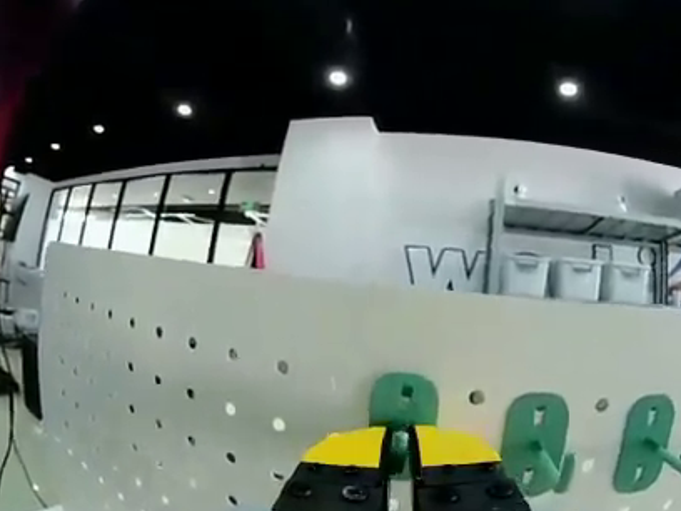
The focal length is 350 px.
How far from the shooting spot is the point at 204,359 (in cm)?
15.4

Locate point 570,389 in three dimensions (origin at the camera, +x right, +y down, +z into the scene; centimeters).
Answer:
(8.2, 5.0, 10.2)

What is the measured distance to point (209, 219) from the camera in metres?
3.859

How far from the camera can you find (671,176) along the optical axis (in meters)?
1.962

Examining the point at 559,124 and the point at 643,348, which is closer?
the point at 643,348

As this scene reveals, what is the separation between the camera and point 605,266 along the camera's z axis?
1.615 m

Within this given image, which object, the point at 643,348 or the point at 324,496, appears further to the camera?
the point at 643,348

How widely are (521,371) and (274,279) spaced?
0.340 ft

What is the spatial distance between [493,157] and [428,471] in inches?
110.16

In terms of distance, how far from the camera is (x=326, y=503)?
6.3 cm

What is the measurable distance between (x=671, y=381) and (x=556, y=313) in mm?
63

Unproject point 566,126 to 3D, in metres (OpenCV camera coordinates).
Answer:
(1.781, -1.081, 2.292)

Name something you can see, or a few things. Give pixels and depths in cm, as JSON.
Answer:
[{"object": "white pegboard", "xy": [194, 384], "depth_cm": 15.4}, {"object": "green hook assembly", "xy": [403, 401], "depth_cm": 12.0}]

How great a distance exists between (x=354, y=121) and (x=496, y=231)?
5.029 ft

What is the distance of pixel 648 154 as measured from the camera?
6.877 feet

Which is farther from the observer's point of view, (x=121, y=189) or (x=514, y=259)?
(x=121, y=189)

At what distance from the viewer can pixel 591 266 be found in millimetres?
1626

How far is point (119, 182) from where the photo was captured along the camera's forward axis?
15.279 feet
